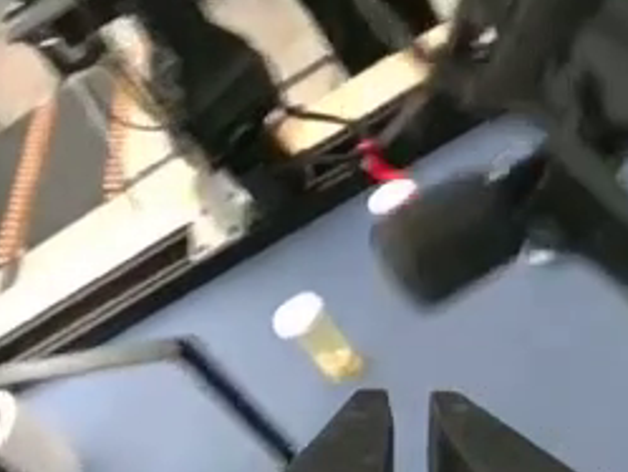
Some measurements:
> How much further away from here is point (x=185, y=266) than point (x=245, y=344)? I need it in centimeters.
Approximately 9.1 centimeters.
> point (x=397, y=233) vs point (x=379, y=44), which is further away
Point (x=379, y=44).
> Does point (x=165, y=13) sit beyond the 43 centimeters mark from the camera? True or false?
True.
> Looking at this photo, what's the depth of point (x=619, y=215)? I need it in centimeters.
Approximately 24.0 centimeters.
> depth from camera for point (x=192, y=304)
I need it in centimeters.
Approximately 66.5 centimeters.
